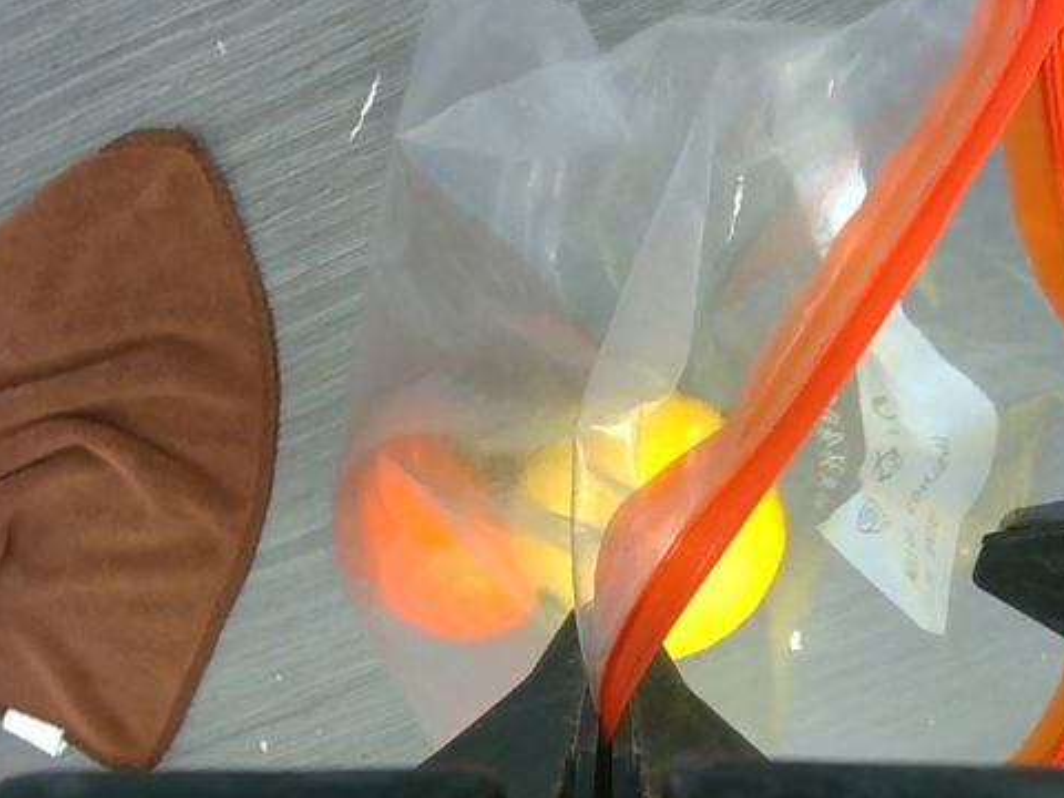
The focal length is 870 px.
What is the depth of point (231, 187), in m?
0.328
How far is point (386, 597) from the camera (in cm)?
36.4
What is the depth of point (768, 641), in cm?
37.3
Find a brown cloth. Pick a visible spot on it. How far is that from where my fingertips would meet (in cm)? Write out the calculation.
Where the fingertips would meet: pixel (603, 625), depth ~ 14.9 cm
Brown cloth: pixel (91, 355), depth ~ 33.7 cm
Forward = object depth - fingertip depth = 33.7 - 14.9 = 18.8 cm
Right of the fingertips ~ -20.3 cm
Down from the fingertips ~ -8.4 cm
Distance = sqrt(forward**2 + right**2 + down**2) = sqrt(18.8**2 + (-20.3)**2 + (-8.4)**2) = 28.9 cm
